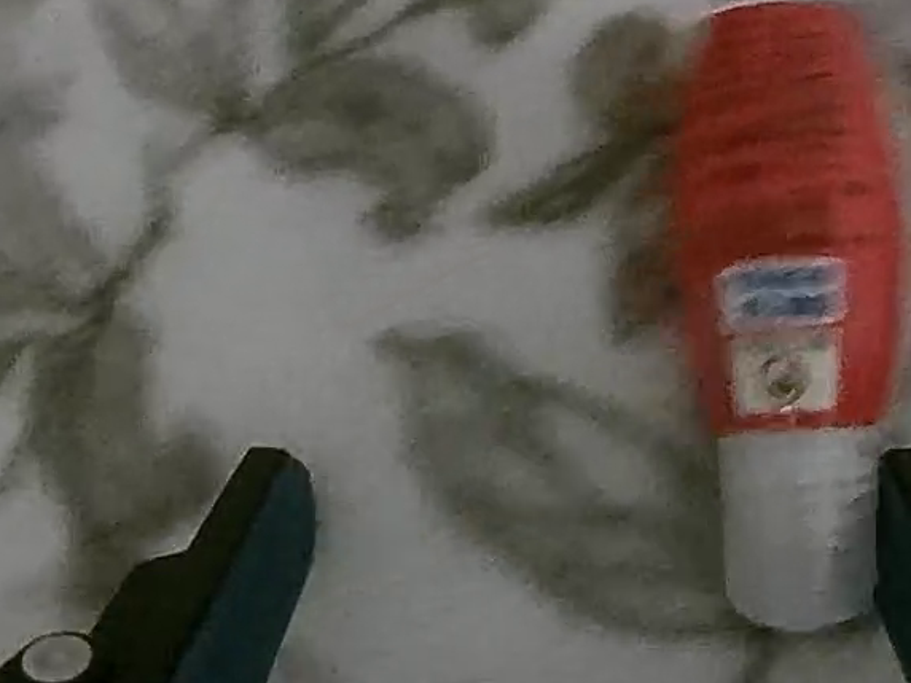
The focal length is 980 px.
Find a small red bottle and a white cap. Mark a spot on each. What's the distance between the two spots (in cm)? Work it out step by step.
Small red bottle: at (790, 244), depth: about 11.0 cm
White cap: at (800, 487), depth: about 10.9 cm
Gap across the image: about 2.8 cm
Depth gap = 11.0 - 10.9 = 0.1 cm
Distance = sqrt(gap across the image^2 + depth gap^2) = sqrt(2.8^2 + 0.1^2) = 2.8 cm
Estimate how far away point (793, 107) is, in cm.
11.4
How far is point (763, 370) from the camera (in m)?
0.110
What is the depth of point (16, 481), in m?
0.121
